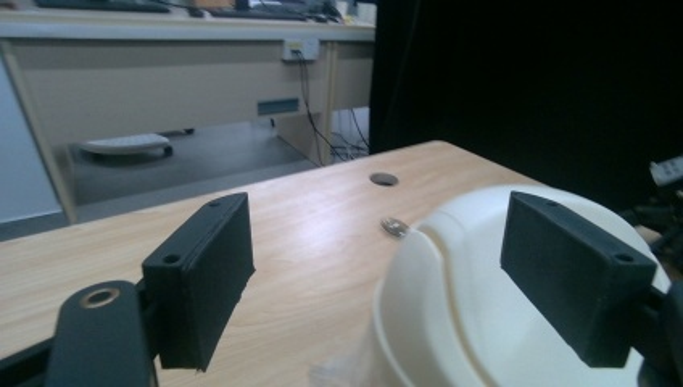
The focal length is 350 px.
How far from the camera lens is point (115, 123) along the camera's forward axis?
1295mm

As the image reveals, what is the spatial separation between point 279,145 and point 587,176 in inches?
61.38

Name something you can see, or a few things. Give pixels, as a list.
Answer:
- domed lid [451,266]

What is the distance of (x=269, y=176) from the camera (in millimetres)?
1789

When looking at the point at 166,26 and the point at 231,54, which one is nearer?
the point at 166,26

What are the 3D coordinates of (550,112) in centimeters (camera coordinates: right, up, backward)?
(73.2, 28.7, -122.1)

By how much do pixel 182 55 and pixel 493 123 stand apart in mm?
1239

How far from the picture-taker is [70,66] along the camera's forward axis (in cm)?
114.6

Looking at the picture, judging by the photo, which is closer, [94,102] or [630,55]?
[630,55]

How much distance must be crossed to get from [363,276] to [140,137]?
1814mm

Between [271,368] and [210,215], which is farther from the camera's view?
[271,368]

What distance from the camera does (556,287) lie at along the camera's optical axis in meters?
0.08

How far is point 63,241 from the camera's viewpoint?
15.53 inches

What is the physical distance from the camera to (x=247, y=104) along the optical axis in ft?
5.03

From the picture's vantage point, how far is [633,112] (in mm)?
1028

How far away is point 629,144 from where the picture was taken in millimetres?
1054

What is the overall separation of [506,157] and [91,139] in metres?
1.59

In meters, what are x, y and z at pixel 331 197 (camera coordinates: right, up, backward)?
(-0.016, -0.006, -0.524)
